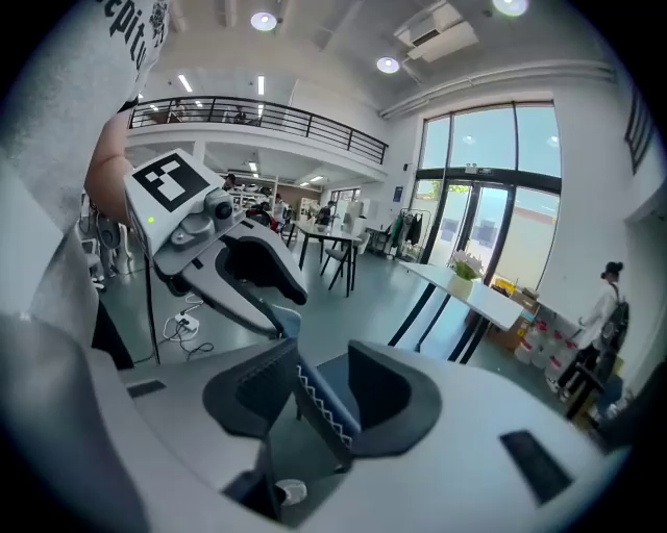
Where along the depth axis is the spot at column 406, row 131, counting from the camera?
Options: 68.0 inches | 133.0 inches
133.0 inches
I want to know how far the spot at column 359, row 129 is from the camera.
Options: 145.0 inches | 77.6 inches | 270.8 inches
145.0 inches
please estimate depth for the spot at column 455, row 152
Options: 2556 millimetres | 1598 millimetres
2556 millimetres
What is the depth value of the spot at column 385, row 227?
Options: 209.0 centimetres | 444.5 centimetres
444.5 centimetres
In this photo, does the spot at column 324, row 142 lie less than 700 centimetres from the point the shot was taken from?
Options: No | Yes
Yes
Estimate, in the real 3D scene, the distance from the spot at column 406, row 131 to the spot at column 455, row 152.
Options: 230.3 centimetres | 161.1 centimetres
161.1 centimetres
